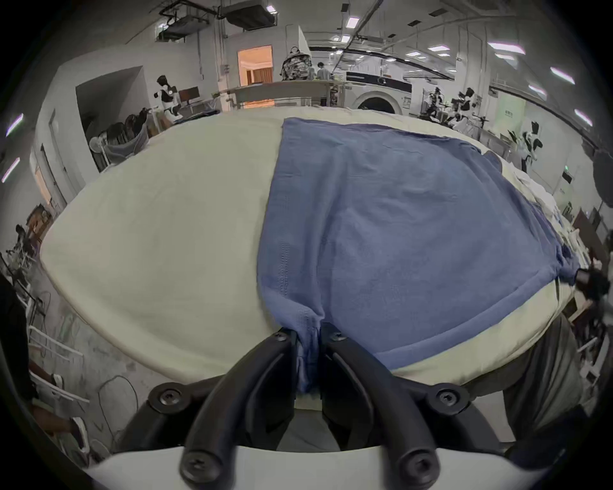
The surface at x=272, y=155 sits 25 centimeters from the camera.
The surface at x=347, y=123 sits 43 centimeters from the camera.
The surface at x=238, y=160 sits 24 centimeters from the camera.
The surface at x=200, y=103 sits 344 centimeters from the camera.
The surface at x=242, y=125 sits 40 centimeters from the camera.
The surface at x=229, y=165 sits 23 centimeters from the camera.
